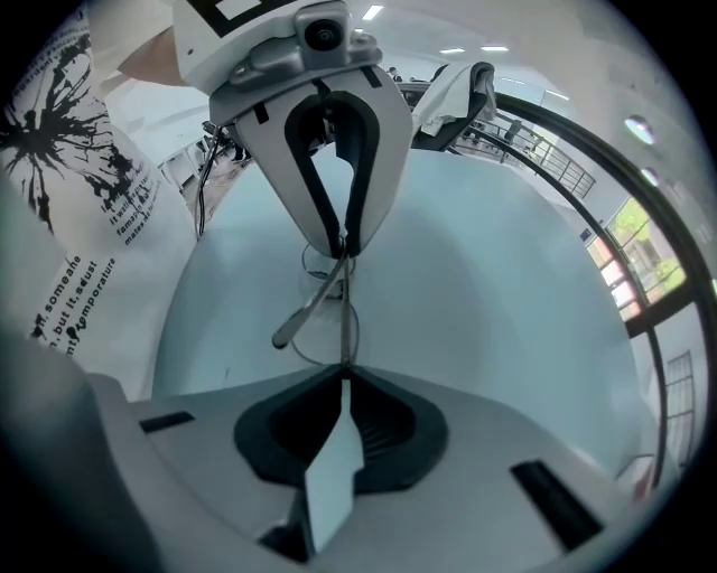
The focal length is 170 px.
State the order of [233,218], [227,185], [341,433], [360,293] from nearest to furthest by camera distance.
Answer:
[341,433], [360,293], [233,218], [227,185]

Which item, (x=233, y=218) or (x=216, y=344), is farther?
(x=233, y=218)

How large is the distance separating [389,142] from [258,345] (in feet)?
0.575

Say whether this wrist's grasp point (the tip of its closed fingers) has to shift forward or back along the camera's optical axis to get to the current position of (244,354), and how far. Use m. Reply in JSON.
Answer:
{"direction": "forward", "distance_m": 0.022}

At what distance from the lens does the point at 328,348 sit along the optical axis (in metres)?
0.132

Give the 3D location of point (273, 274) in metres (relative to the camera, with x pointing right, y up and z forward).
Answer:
(-0.081, 0.010, 0.171)

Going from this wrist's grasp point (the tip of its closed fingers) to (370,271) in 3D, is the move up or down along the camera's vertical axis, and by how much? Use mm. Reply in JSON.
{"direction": "up", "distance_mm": 66}

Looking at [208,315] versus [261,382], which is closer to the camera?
[261,382]

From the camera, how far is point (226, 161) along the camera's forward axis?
237.5cm

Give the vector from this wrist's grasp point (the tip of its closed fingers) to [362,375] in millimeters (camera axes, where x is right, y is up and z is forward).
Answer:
(14, 2, -18)

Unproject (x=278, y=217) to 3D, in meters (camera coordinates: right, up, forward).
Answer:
(-0.102, 0.095, 0.221)

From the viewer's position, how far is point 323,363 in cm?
12.6

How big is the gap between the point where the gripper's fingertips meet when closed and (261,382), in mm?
70

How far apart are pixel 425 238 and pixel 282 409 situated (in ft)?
0.681

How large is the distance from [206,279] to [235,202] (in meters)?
0.171

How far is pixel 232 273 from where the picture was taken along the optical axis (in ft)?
0.570

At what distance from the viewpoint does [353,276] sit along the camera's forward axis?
0.547 feet

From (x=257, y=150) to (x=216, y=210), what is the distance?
27.1 cm

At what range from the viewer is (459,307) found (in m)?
0.145

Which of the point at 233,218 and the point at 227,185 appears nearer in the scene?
the point at 233,218

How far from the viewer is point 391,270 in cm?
16.9

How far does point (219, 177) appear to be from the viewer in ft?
6.711

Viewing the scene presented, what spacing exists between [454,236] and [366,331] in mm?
166

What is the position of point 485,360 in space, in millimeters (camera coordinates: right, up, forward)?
(119, -67, 118)

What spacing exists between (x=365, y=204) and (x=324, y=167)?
29.8cm

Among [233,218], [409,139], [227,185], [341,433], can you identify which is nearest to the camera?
[409,139]

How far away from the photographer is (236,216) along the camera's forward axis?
0.232 meters
